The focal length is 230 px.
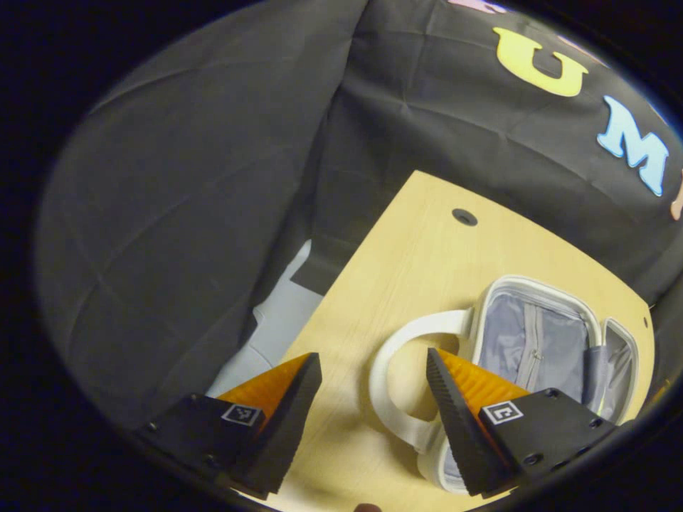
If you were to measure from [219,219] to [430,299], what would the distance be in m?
0.602

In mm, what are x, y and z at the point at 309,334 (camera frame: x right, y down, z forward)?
(-37, 95, 230)

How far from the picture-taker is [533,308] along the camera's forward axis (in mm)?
209

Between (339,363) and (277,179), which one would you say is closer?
(339,363)

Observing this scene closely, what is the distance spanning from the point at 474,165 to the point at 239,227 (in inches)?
32.49

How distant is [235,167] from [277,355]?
92.4cm

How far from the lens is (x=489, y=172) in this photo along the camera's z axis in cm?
60.9

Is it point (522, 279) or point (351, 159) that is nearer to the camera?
point (522, 279)

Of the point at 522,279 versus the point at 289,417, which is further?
the point at 522,279

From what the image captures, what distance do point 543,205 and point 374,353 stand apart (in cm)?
80.3

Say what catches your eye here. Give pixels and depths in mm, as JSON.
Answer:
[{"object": "suitcase", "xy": [543, 338], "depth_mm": 178}]

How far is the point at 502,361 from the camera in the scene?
162 millimetres

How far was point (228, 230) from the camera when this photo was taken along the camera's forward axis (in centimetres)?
64.6

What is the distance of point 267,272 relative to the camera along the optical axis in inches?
41.77

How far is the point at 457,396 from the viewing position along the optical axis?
7.3cm

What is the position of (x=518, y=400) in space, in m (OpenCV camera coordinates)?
(0.067, 0.065, 0.051)

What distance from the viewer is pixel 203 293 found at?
2.060 ft

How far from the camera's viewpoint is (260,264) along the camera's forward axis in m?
0.896
